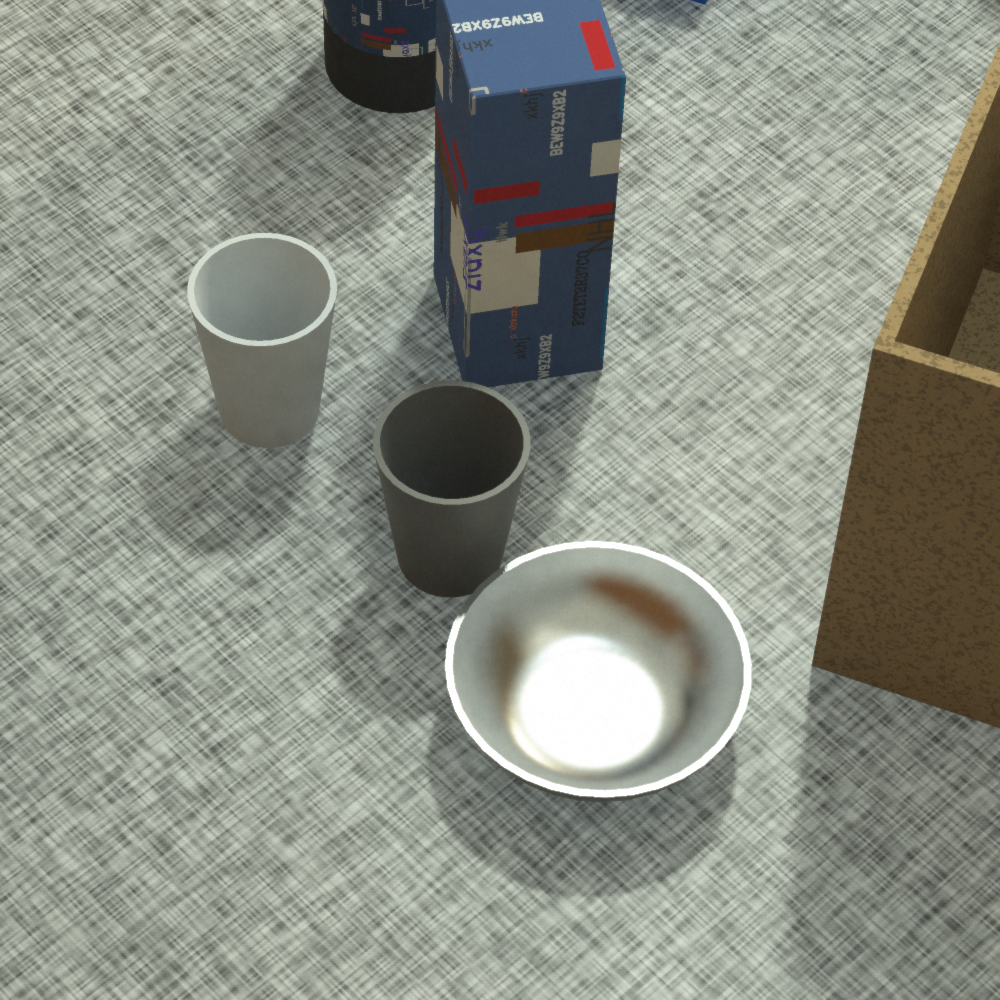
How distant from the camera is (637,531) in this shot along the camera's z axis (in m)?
1.367

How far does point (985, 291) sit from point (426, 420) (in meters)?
0.308

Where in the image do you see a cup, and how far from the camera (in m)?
(450,462), 1.342 m

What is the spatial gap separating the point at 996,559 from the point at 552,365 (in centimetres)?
27.7

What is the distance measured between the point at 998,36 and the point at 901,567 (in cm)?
42.9

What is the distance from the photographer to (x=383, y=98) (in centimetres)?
151.4

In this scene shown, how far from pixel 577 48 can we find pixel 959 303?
0.239 meters

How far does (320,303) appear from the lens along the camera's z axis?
136.1cm

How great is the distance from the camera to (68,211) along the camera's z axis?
1.476 m

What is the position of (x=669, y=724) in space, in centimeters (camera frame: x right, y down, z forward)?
(7.4, 9.8, 129.9)

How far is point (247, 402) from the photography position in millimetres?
1358

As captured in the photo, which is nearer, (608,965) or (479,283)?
(608,965)

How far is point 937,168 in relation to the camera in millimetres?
1508

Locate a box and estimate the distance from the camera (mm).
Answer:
[525, 184], 1306 mm

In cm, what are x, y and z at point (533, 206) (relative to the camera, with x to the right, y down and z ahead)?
(1.5, -13.0, 131.9)

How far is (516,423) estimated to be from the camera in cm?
130.0

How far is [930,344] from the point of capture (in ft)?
4.301

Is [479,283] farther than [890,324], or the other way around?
[479,283]
